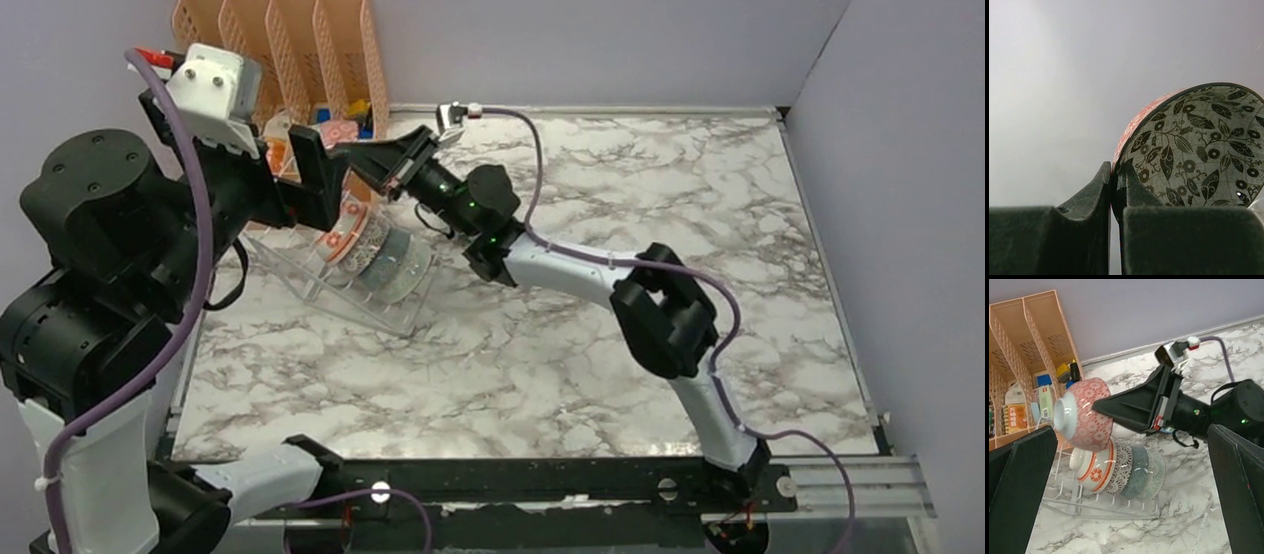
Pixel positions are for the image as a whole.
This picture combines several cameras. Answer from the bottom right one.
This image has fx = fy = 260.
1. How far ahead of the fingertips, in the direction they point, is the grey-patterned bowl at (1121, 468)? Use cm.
13.1 centimetres
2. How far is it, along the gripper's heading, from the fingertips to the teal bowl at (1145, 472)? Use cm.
13.5 centimetres
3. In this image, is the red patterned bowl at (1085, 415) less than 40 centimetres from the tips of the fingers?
yes
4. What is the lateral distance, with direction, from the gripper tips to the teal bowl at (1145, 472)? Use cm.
right by 1.1 centimetres
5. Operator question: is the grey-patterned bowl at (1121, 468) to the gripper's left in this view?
yes
